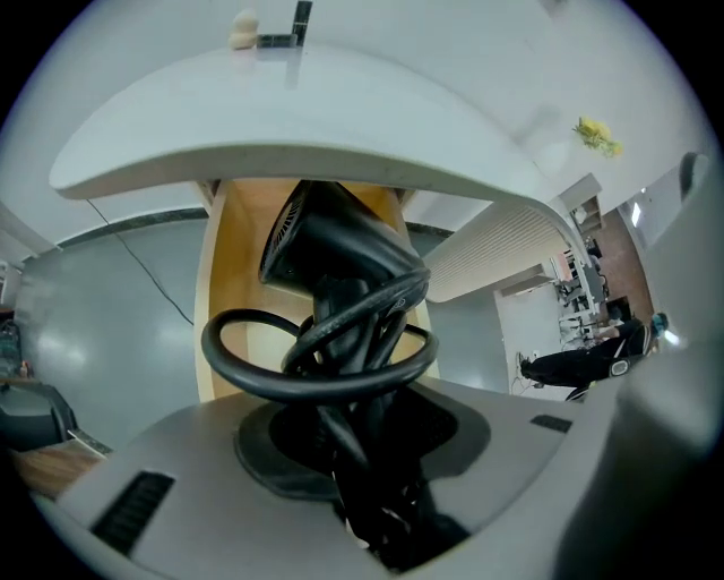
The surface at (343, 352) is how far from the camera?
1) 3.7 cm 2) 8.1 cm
2) 8.1 cm
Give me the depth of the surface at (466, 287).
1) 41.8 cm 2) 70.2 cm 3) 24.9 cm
2) 70.2 cm
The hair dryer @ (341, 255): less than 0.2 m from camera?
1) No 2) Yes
2) Yes
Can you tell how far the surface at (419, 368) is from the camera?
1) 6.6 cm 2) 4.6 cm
1) 6.6 cm
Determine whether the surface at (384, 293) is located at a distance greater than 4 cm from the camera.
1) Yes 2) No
1) Yes
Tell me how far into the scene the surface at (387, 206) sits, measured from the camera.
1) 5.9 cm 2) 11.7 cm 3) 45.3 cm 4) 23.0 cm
4) 23.0 cm
